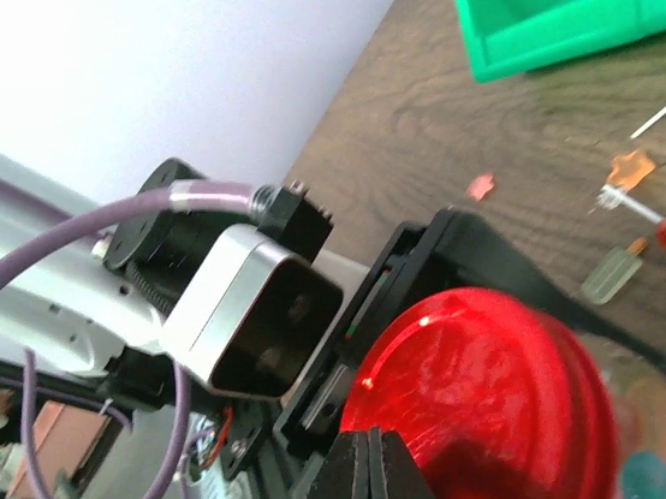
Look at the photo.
If the jar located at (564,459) were dragged vertically to the bottom of the photo, would the bottom-left quarter contain it?
[A] no [B] yes
[A] no
Starting from the centre of the picture, which direction leads toward the jar, left or right?
[A] right [B] left
[A] right
